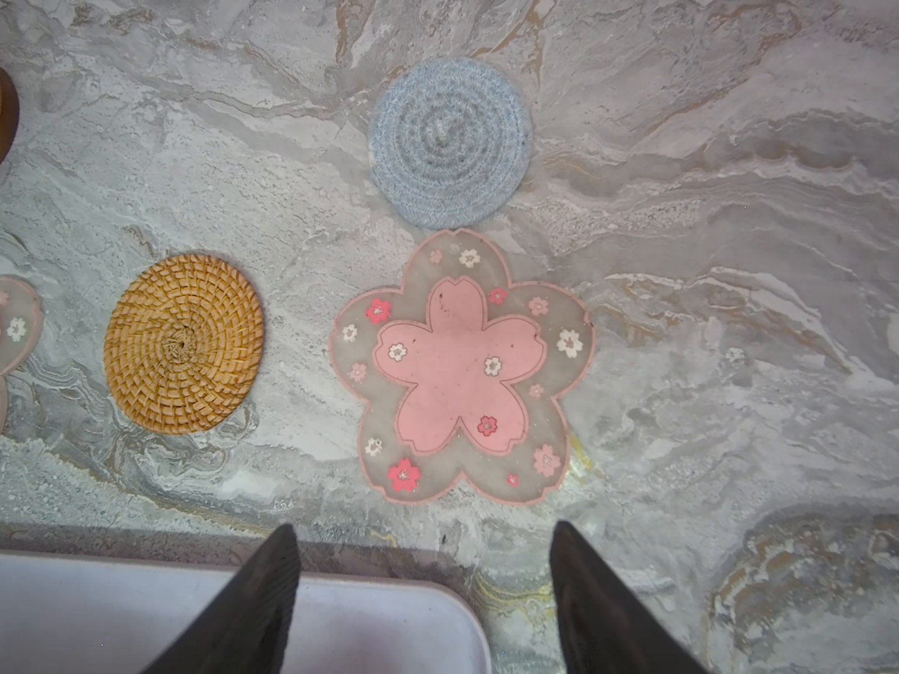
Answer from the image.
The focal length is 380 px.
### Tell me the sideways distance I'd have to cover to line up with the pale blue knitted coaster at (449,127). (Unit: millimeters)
Right: 18 mm

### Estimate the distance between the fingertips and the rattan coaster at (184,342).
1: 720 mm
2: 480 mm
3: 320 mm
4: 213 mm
4

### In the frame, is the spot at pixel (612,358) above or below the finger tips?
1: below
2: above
2

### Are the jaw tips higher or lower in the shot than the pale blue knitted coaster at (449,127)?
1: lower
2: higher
1

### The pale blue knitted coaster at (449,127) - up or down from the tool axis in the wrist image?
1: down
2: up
2

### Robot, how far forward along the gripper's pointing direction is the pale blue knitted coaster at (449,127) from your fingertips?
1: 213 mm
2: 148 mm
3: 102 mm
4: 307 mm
1

